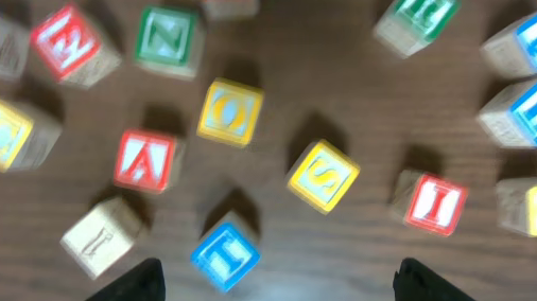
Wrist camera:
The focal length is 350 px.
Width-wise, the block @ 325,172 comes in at 1.2 inches.
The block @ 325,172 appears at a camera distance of 7.7 inches.
